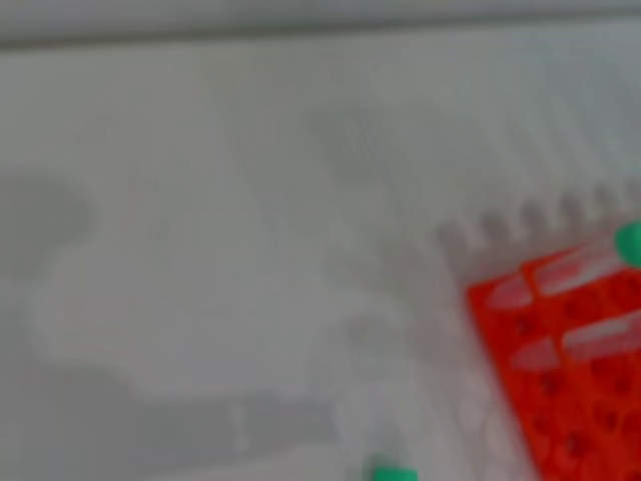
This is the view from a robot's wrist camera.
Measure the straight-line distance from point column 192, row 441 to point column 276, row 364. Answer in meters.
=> 0.052 meters.
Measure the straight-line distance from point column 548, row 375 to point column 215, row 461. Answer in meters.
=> 0.187 meters.
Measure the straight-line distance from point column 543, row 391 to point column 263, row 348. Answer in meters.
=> 0.159 meters.
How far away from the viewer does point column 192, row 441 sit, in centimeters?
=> 26.9 centimeters.
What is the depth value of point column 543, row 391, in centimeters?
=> 33.9 centimeters.
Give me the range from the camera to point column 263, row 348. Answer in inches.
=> 11.7 inches.
